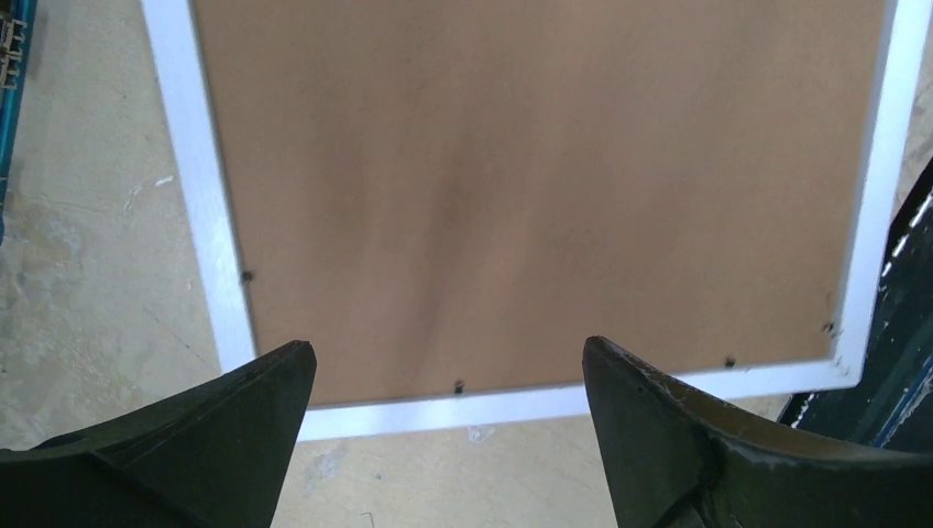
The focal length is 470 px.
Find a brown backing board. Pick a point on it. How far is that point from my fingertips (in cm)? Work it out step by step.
Where the fingertips would meet: pixel (448, 348), depth ≈ 14.8 cm
Brown backing board: pixel (536, 173), depth ≈ 24.2 cm
Ahead = object depth - fingertip depth = 24.2 - 14.8 = 9.4 cm
Right of the fingertips ≈ 4.0 cm
Down from the fingertips ≈ -7.4 cm
Total distance = √(ahead² + right² + down²) = √(9.4² + 4.0² + (-7.4)²) = 12.6 cm
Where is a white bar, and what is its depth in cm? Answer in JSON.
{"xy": [834, 373], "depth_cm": 28.9}
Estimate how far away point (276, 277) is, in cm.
24.4
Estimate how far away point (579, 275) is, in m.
0.260
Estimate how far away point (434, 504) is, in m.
0.291
